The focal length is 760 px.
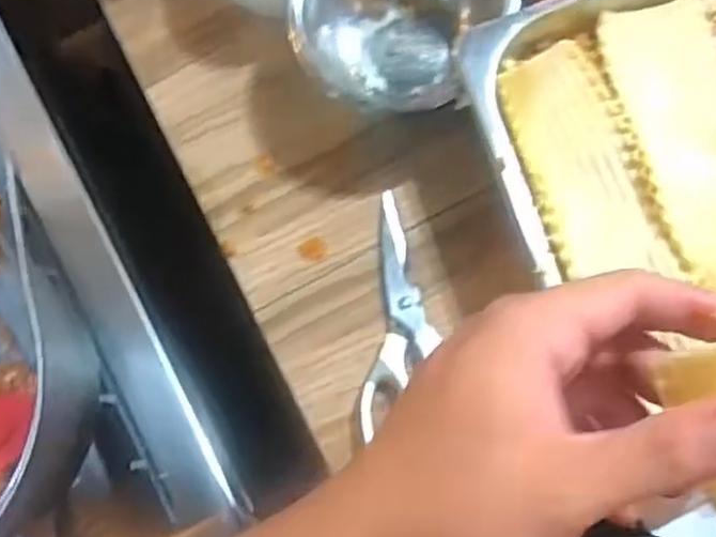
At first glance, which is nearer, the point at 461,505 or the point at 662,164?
the point at 461,505

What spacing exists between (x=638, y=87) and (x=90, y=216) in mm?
445

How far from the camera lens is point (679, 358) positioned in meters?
0.255

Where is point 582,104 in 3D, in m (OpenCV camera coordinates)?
(0.152, -0.105, 0.526)

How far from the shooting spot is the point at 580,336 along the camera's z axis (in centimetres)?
25.5

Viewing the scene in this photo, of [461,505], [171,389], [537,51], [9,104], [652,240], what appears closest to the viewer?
[461,505]

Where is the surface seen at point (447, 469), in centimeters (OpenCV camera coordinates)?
(2.9, 6.5, 23.4)

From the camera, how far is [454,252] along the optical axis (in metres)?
0.552

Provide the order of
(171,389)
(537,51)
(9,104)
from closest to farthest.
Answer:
1. (537,51)
2. (171,389)
3. (9,104)

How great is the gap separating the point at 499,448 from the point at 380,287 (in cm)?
32.8

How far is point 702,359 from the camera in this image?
0.820ft

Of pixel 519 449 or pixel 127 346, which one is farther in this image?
pixel 127 346

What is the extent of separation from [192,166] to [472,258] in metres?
0.228

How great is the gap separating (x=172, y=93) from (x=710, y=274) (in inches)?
16.21

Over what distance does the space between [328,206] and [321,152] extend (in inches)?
1.63

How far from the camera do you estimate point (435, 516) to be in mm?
228

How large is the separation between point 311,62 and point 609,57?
0.672ft

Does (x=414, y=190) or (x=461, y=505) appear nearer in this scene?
(x=461, y=505)

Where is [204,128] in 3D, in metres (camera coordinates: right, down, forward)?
(-0.115, -0.101, 0.620)

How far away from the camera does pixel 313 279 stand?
1.853 feet

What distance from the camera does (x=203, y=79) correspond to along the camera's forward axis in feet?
2.057

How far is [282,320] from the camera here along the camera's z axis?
21.84 inches

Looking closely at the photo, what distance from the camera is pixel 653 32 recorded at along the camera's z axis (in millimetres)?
541
